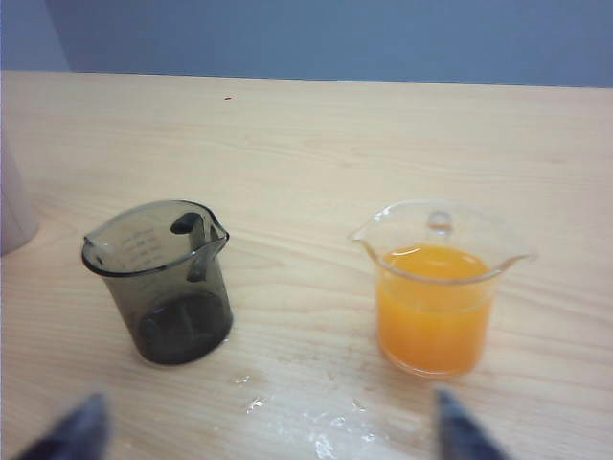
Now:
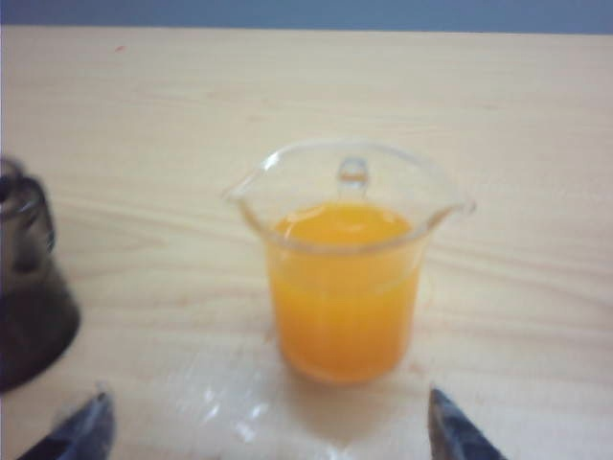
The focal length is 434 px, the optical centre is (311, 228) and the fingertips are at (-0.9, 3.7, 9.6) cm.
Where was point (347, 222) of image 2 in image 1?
[435, 259]
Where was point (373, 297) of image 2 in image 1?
[455, 317]
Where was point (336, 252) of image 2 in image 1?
[431, 282]
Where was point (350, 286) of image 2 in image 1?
[439, 306]
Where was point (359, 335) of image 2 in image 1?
[444, 342]
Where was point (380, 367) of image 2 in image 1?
[458, 368]
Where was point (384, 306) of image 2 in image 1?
[463, 324]
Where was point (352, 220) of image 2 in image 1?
[439, 258]
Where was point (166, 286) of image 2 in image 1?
[290, 297]
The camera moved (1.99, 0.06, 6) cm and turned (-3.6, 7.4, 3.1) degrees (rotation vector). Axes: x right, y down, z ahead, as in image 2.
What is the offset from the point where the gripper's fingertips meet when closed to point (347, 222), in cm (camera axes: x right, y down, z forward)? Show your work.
In image 1: (435, 259)
Lens distortion: small
Without the rotation = (435, 259) rotated by (3.6, -7.4, -3.1) degrees = (377, 226)
Disparity in x = 377 - 347 = 30 px
Pixels from centre = 377 - 311 = 66 px
Depth = (focal length × move right - pixels from centre × move ahead) / disparity = (434 × 1.99 - 66 × 6) / 30 = (863.66 - 396) / 30 = 467.66 / 30 = 15.6 cm
Right of the camera = (x - centre x) × depth / focal length = (347 - 311) × 15.6 / 434 = 1.3 cm
Down from the camera = (y - centre y) × depth / focal length = (222 - 228) × 15.6 / 434 = -0.2 cm
Offset = (right, down, depth) - fingertips = (1.3, -0.2, 15.6) - (-0.9, 3.7, 9.6) = (2.2, -3.9, 6.0) cm
Would the fingertips close on that exact spot? no
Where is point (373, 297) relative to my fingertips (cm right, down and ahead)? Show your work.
In image 1: (455, 317)
Lens distortion: small
Without the rotation = (455, 317) rotated by (3.6, -7.4, -3.1) degrees = (398, 280)
Disparity in x = 398 - 373 = 25 px
Pixels from centre = 398 - 311 = 87 px
Depth = (focal length × move right - pixels from centre × move ahead) / disparity = (434 × 1.99 - 87 × 6) / 25 = (863.66 - 522) / 25 = 341.66 / 25 = 13.7 cm
Right of the camera = (x - centre x) × depth / focal length = (373 - 311) × 13.7 / 434 = 2.0 cm
Down from the camera = (y - centre y) × depth / focal length = (297 - 228) × 13.7 / 434 = 2.2 cm
Offset = (right, down, depth) - fingertips = (2.0, 2.2, 13.7) - (-0.9, 3.7, 9.6) = (2.9, -1.5, 4.1) cm
Would the fingertips close on that exact spot? no
